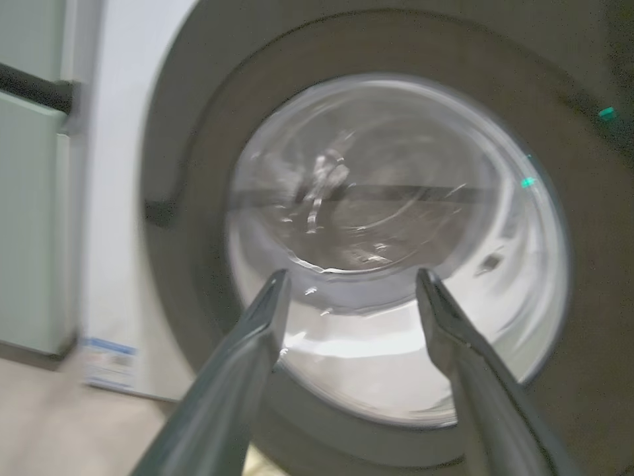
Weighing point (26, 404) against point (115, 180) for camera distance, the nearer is point (115, 180).
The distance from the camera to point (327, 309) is 46.9 cm.
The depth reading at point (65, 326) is 48.4 cm.
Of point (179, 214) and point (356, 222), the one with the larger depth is point (356, 222).
